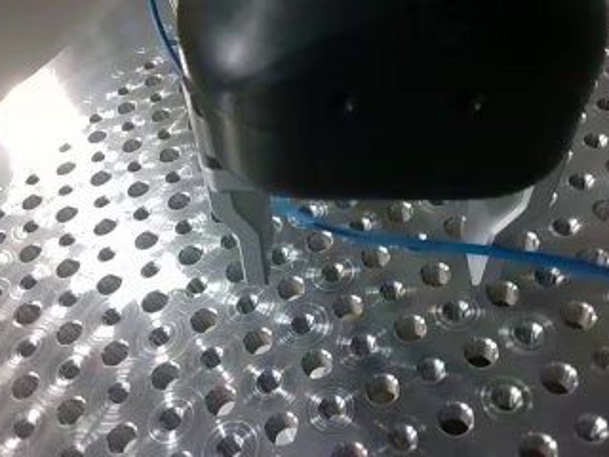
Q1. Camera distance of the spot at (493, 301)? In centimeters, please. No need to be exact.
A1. 17 centimeters.

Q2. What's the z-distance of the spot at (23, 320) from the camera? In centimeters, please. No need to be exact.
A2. 20 centimeters.

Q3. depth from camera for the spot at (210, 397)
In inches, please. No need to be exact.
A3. 6 inches.

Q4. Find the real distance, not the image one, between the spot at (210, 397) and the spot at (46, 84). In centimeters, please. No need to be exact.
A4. 20 centimeters.

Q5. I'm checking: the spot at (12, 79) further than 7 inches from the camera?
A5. Yes.

